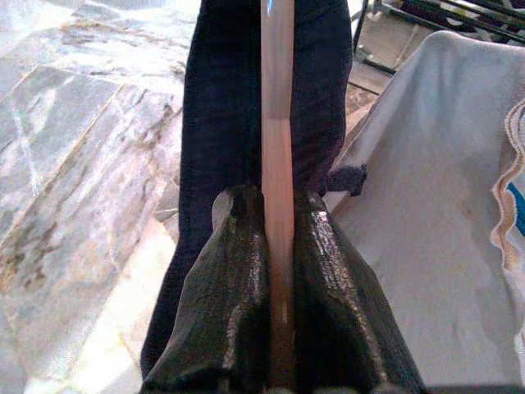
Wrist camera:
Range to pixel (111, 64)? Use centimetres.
The depth is 118.5 cm.

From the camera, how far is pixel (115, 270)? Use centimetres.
Close to 81.9 cm.

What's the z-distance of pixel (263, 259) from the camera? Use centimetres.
It's about 6.5 cm away.

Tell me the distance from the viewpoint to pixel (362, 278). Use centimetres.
It's 6.1 cm away.

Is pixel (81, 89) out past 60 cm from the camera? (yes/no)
yes

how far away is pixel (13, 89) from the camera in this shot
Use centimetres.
The depth is 108.8 cm.

